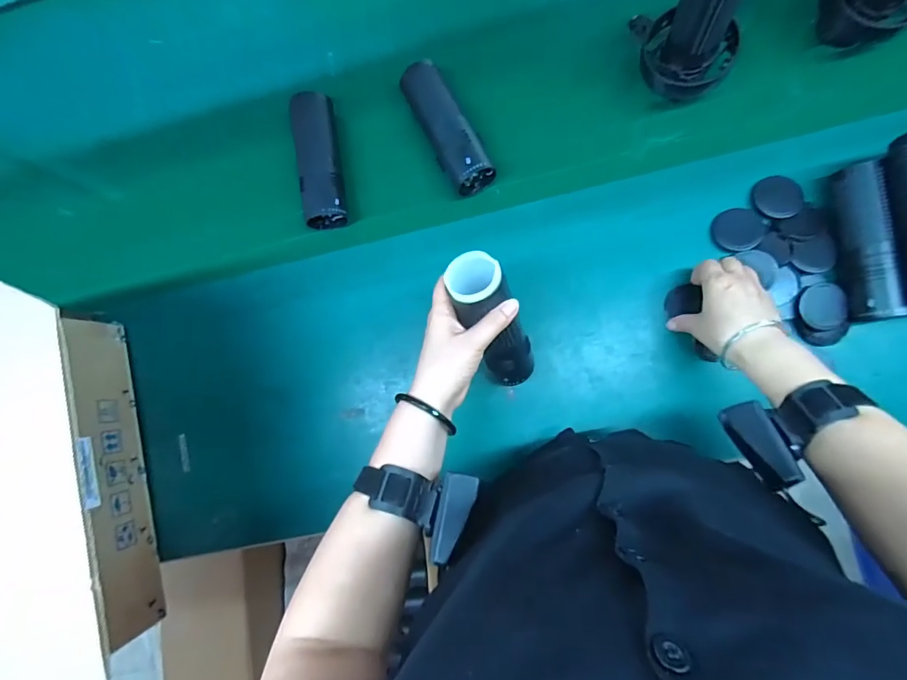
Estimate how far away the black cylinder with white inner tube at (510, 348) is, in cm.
46.6
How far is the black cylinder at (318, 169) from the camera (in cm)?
59.2
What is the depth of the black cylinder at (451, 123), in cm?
56.5
